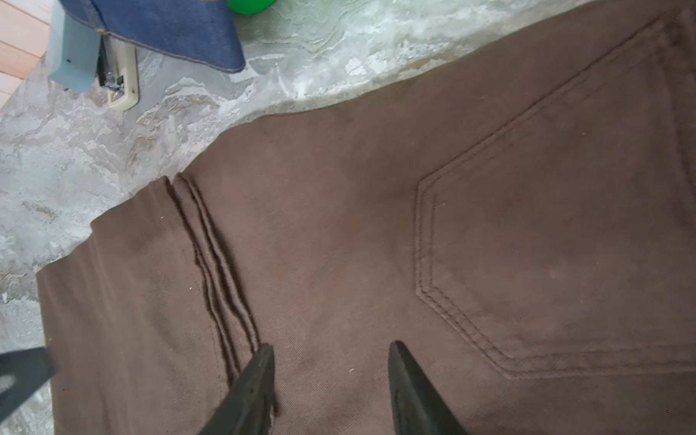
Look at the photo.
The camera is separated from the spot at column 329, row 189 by 0.174 meters.
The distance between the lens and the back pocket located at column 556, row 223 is 0.133 meters.
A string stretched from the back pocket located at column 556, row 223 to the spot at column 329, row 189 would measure 0.122 meters.
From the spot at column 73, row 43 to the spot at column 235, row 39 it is 0.213 meters.
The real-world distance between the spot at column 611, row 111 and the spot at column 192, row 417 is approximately 0.346 meters.
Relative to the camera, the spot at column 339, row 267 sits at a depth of 0.174 meters.
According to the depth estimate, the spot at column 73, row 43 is 0.221 meters from the camera.
